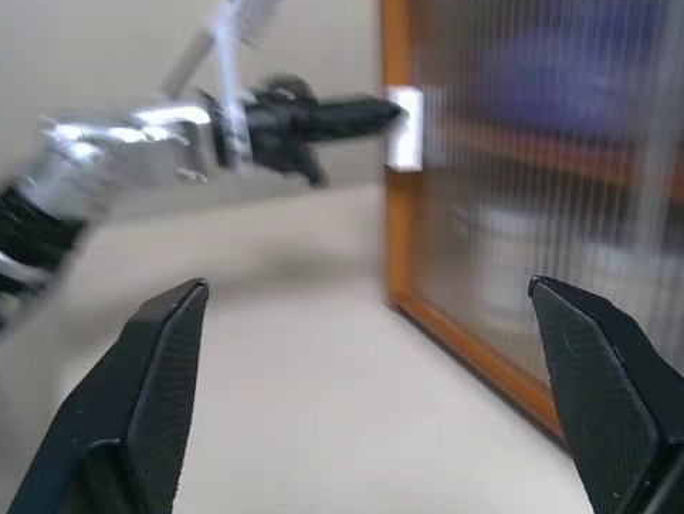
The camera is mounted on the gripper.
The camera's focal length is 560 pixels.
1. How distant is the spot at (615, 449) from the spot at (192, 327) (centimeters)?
6.9
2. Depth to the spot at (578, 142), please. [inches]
10.4
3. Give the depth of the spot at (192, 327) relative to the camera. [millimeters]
98
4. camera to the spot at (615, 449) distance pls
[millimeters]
77
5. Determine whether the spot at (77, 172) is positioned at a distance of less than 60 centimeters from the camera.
Yes
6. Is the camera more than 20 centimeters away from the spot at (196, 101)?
Yes
